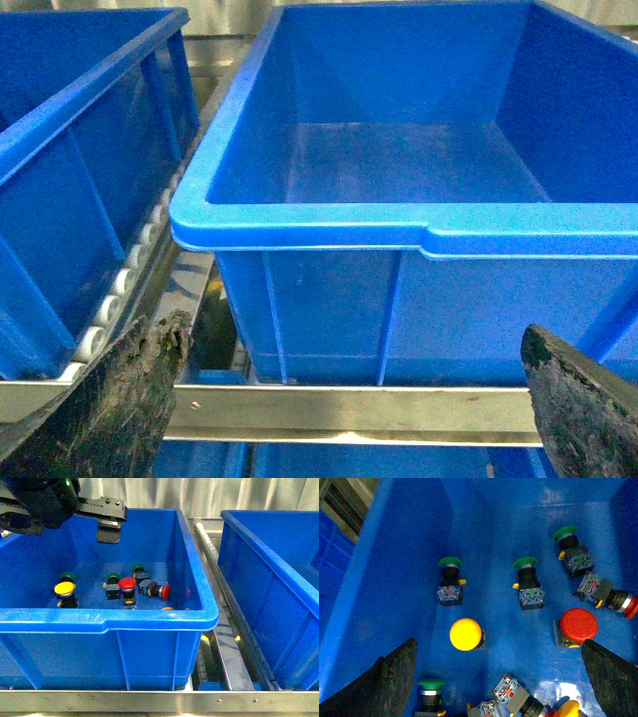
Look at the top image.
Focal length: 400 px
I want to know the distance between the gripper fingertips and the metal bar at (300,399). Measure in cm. Approximately 19.3 cm.
